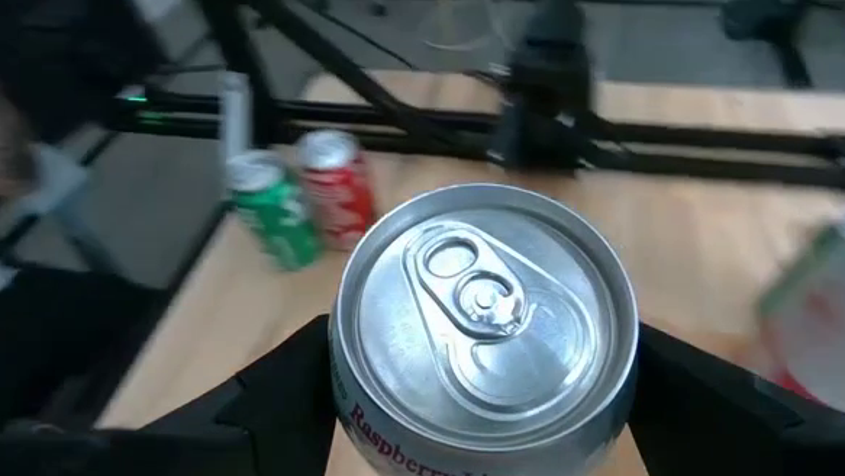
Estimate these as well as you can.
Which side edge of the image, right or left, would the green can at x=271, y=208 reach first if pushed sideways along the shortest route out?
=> Left.
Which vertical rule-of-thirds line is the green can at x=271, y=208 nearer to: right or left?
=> Left.
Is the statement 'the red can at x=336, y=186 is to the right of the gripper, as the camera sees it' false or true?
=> False.
